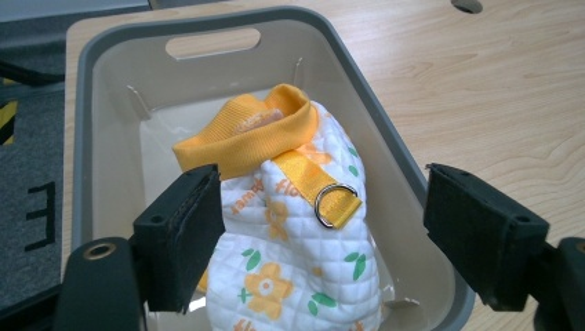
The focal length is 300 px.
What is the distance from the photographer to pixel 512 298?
0.070m

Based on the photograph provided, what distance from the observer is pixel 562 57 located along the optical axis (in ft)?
1.304

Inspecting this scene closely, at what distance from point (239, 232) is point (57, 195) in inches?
36.87

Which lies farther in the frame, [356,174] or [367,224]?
[367,224]

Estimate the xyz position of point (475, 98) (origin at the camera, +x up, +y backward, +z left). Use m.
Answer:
(0.077, -0.344, -0.214)

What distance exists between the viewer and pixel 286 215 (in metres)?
0.166

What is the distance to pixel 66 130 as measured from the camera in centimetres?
28.3

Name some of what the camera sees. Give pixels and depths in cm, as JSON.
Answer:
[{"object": "quilted floral cloth", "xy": [297, 262], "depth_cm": 17.4}]

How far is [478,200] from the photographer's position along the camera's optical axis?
0.075m

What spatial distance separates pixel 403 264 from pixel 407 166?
0.070 m

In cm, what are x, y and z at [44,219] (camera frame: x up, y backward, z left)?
(-15.4, -82.6, 68.8)

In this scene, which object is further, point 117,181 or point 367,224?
point 367,224

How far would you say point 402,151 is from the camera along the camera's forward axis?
0.189 meters

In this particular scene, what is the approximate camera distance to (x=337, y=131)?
192mm

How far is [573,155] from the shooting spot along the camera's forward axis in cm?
31.2

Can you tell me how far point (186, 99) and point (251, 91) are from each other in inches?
2.62

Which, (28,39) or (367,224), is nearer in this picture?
(367,224)

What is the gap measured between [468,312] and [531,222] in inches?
4.05
